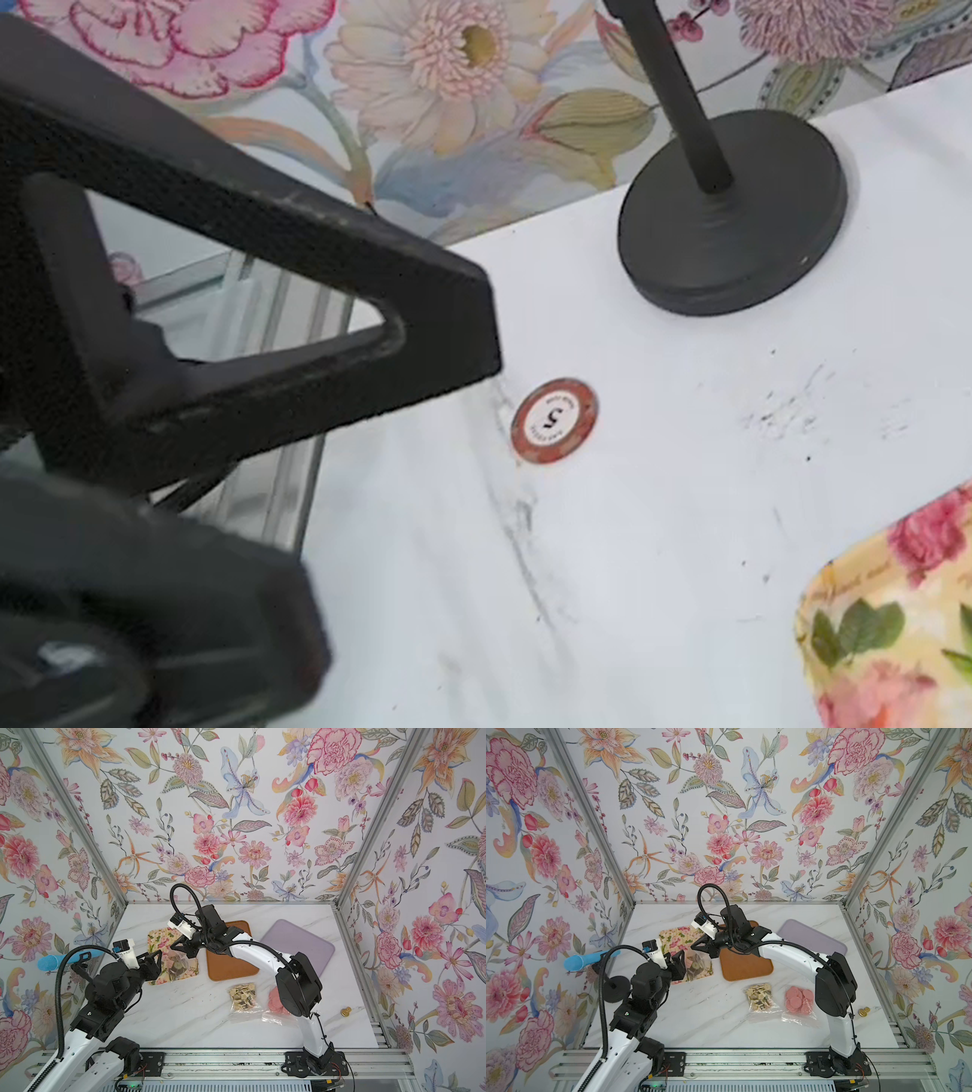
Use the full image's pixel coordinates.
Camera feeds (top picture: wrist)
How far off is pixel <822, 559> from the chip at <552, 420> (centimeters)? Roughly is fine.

Approx. 14 cm.

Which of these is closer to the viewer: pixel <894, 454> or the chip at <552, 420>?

Pixel <894, 454>.

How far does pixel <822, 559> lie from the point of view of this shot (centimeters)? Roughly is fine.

Approx. 34 cm.

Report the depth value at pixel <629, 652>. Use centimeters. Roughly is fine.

Approx. 36 cm.

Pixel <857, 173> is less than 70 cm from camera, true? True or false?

True.

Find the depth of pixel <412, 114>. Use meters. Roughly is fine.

Approx. 0.57 m.

